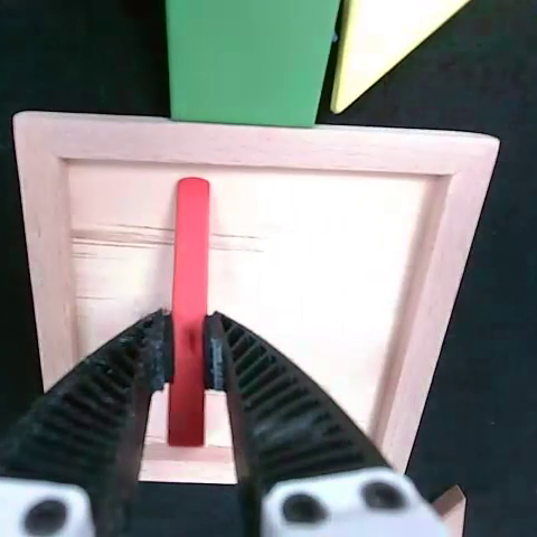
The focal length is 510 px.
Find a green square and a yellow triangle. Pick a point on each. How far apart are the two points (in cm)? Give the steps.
Green square: pixel (247, 57), depth ≈ 12.2 cm
Yellow triangle: pixel (391, 46), depth ≈ 12.7 cm
Gap in the image plane ≈ 3.6 cm
Depth gap = 12.7 - 12.2 = 0.5 cm
Total distance = √(gap in the image plane² + depth gap²) = √(3.6² + 0.5²) = 3.6 cm
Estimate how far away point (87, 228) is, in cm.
14.8
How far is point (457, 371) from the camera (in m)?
0.176
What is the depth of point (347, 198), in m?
0.147
